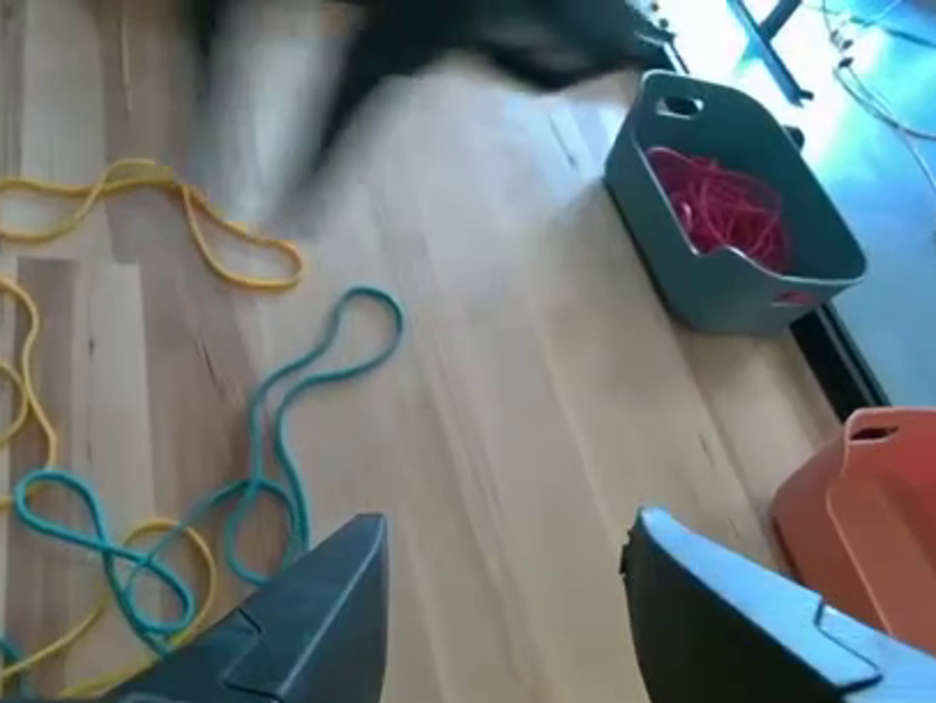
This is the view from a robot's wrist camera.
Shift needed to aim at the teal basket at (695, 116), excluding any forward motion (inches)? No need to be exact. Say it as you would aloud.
right by six inches and up by three inches
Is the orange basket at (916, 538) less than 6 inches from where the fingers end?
nope
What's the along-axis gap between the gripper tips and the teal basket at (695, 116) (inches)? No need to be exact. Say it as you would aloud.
sixteen inches
